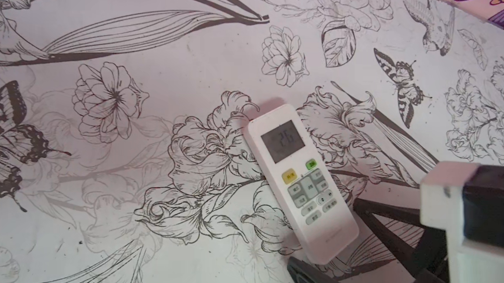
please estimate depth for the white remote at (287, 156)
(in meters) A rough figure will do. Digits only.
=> 0.26
